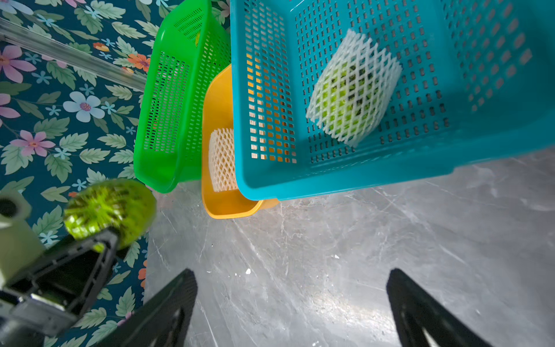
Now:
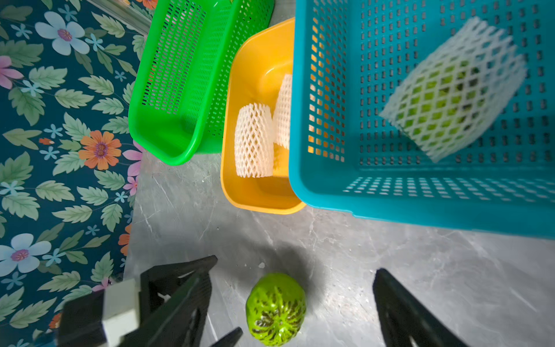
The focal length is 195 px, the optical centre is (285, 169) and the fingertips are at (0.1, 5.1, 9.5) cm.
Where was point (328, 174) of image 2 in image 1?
[273, 173]
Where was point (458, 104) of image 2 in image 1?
[345, 96]
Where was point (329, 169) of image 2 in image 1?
[275, 170]
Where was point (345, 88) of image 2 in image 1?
[290, 102]
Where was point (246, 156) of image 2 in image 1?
[220, 173]
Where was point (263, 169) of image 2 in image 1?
[234, 181]
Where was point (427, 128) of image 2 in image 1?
[329, 119]
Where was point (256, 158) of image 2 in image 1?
[226, 172]
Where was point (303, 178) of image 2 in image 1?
[246, 178]
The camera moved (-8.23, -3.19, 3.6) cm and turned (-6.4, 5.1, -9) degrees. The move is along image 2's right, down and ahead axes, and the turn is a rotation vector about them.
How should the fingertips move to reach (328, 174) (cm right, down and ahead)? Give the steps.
In image 1: (273, 173)
Lens distortion: small
Corrected for the turn = (273, 173) rotated by (6.4, -5.1, 9) degrees = (257, 148)
Parallax in x = 257 - 328 = -71 px
Pixels from centre = 257 - 285 = -28 px
Depth = (focal length * move right - pixels from centre * move ahead) / parallax = (195 * (-8.23) - (-28) * 3.6) / (-71) = (-1604.85 - (-100.8)) / (-71) = -1504.05 / (-71) = 21.2 cm
Right of the camera = (x - centre x) * depth / focal length = (328 - 285) * 21.2 / 195 = 4.7 cm
Down from the camera = (y - centre y) * depth / focal length = (174 - 169) * 21.2 / 195 = 0.5 cm
Offset = (right, down, depth) - fingertips = (4.7, 0.5, 21.2) - (0.1, 5.1, 9.5) = (4.6, -4.6, 11.7) cm
Between the fingers? no
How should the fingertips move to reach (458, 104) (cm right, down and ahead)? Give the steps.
In image 1: (345, 96)
Lens distortion: small
Corrected for the turn = (345, 96) rotated by (6.4, -5.1, 9) degrees = (341, 82)
Parallax in x = 341 - 458 = -117 px
Pixels from centre = 341 - 285 = 56 px
Depth = (focal length * move right - pixels from centre * move ahead) / parallax = (195 * (-8.23) - 56 * 3.6) / (-117) = (-1604.85 - 201.6) / (-117) = -1806.45 / (-117) = 15.4 cm
Right of the camera ~ 13.7 cm
Down from the camera ~ -4.8 cm
Offset = (right, down, depth) - fingertips = (13.7, -4.8, 15.4) - (0.1, 5.1, 9.5) = (13.6, -9.9, 5.9) cm
Between the fingers? no
